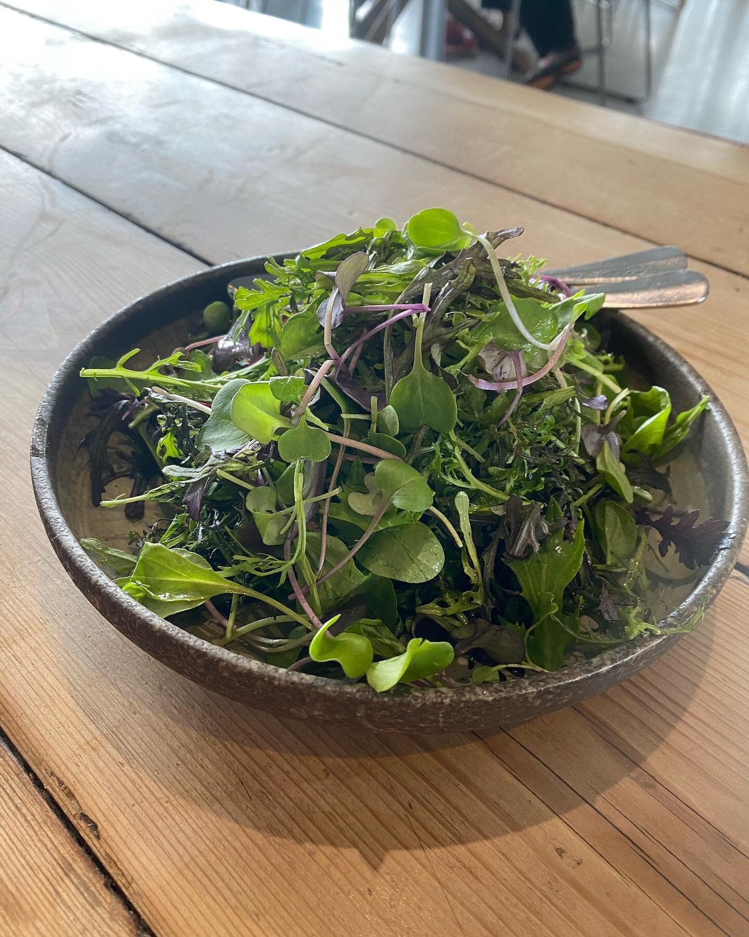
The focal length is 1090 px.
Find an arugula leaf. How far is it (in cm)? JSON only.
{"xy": [549, 592], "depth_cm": 29.8}
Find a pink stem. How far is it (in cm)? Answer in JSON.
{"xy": [328, 504], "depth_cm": 30.4}
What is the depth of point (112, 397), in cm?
36.5
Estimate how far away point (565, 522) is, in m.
0.31
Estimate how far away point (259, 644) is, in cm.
30.3
